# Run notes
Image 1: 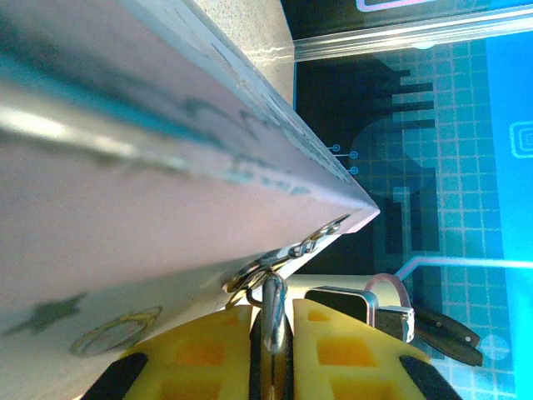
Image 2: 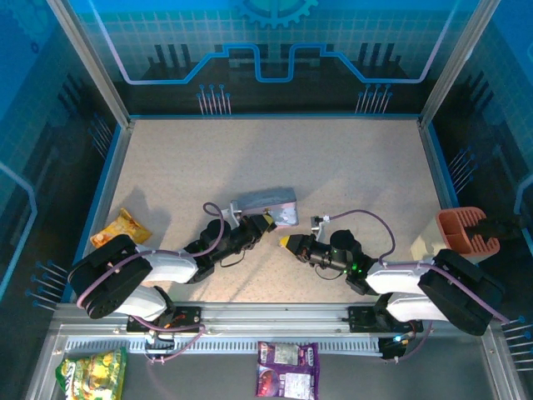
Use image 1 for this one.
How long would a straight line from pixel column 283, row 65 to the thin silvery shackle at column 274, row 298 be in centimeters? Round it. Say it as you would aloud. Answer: Sixty-three centimetres.
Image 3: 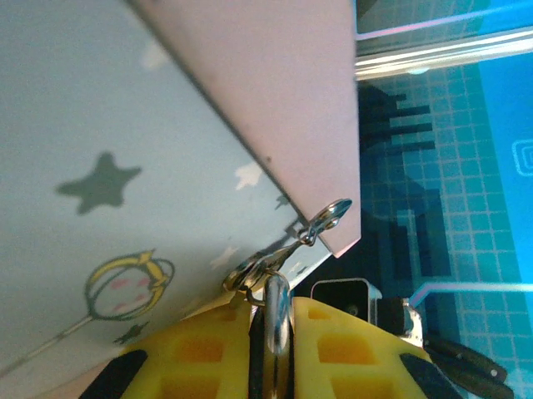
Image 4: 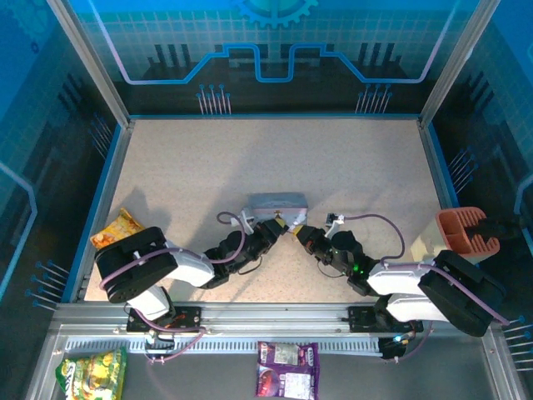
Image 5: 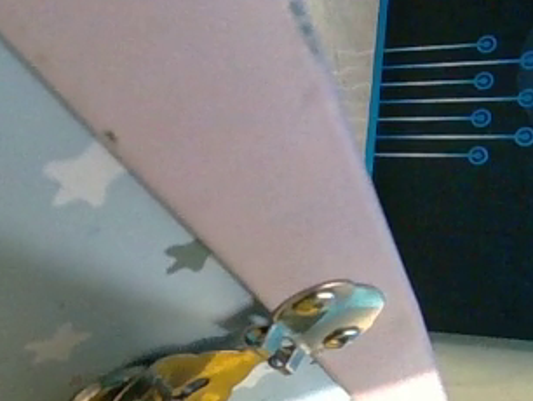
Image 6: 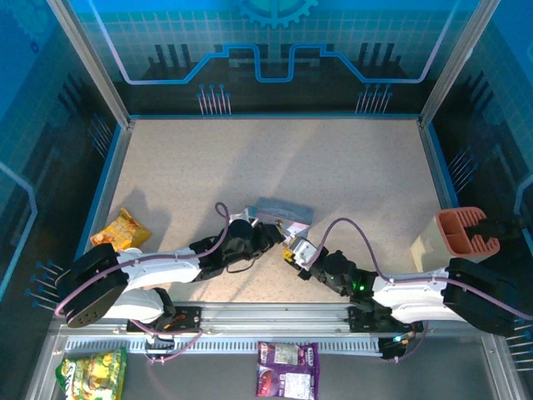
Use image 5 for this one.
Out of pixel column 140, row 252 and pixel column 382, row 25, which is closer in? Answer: Pixel column 140, row 252.
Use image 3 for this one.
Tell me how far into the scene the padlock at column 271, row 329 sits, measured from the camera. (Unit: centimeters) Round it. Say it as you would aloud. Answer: Six centimetres.
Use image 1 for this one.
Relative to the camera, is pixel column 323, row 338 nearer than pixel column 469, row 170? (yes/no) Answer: Yes.
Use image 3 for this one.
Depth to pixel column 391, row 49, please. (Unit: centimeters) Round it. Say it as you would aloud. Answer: Seventy-two centimetres.
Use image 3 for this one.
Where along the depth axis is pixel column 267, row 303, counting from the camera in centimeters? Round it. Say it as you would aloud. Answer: Seven centimetres.
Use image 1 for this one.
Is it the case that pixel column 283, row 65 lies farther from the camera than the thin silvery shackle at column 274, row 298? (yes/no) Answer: Yes.
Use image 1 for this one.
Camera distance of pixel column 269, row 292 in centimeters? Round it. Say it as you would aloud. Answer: Seven centimetres.
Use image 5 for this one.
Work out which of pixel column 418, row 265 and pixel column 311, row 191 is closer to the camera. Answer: Pixel column 311, row 191.
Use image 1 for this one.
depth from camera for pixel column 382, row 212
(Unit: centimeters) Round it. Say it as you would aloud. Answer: Sixty-nine centimetres.
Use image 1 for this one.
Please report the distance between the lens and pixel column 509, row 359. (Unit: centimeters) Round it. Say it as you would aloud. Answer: Fifty-eight centimetres.
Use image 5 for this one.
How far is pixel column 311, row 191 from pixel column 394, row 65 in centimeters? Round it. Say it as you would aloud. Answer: Sixty-nine centimetres.
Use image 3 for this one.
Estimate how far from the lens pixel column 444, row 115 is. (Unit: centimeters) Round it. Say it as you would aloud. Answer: Sixty-nine centimetres.
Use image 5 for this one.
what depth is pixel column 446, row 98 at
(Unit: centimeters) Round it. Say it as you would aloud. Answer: Seventy centimetres.
